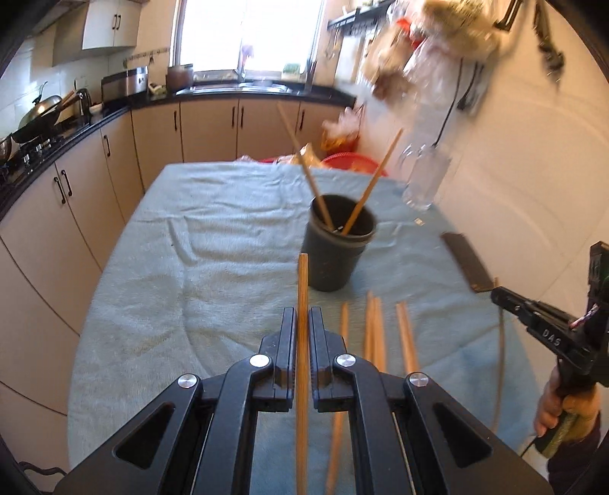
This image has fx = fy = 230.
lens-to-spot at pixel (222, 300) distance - 27 centimeters
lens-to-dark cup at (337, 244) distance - 24 centimeters
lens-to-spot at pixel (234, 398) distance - 5 centimeters
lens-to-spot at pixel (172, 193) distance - 40 centimeters
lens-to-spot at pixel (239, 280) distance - 29 centimeters
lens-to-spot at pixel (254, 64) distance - 139 centimeters
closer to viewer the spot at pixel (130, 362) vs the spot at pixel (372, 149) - the spot at pixel (130, 362)
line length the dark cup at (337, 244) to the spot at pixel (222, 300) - 15 centimeters
